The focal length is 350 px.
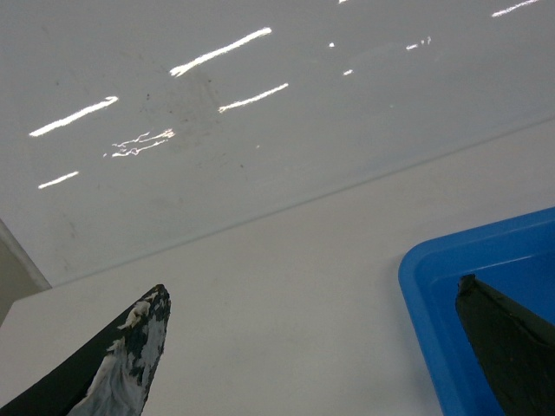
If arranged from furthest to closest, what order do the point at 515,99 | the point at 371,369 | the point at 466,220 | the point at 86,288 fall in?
the point at 86,288
the point at 515,99
the point at 466,220
the point at 371,369

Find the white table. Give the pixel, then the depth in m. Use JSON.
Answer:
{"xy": [277, 286], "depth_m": 0.368}

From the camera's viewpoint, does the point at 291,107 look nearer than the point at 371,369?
No

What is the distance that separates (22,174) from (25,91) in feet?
0.344

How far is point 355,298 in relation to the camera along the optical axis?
323mm

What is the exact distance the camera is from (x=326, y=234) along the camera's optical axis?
39.0 cm

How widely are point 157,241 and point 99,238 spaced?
0.079 metres

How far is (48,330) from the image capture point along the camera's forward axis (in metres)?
0.451

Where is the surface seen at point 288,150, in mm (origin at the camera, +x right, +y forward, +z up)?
(4, 422, 79)

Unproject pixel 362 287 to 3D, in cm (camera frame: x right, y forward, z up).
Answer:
(7.3, 32.8, -6.7)

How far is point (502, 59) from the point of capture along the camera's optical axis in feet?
1.226

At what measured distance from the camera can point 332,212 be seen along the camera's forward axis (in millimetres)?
409

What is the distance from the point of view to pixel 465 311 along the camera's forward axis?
0.094 metres

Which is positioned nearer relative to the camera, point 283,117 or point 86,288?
point 283,117

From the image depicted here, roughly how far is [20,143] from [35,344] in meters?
0.252

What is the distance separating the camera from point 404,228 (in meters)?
0.355

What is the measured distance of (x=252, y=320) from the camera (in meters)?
0.352

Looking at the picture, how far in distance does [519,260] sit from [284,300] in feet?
0.687
